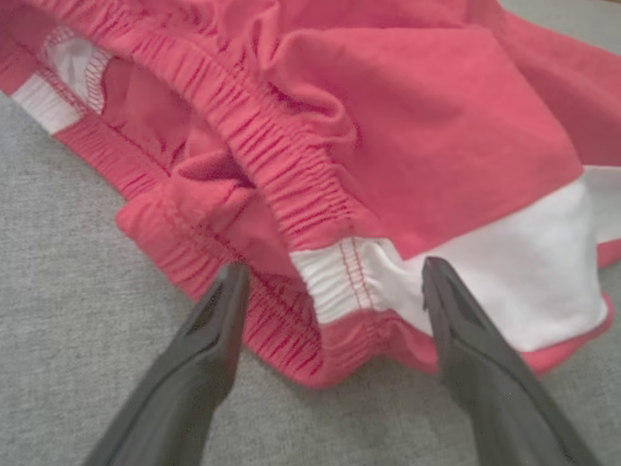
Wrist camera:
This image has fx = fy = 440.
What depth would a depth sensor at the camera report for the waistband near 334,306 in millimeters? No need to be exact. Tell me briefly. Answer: Looks like 112 mm.
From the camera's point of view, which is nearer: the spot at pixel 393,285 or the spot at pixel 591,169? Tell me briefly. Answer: The spot at pixel 393,285 is closest.
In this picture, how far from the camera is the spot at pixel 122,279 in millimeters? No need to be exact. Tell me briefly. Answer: Depth: 142 mm.
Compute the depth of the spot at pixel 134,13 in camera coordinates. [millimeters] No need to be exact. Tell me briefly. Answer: About 137 mm.
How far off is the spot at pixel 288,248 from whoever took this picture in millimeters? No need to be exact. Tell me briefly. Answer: Around 113 mm.
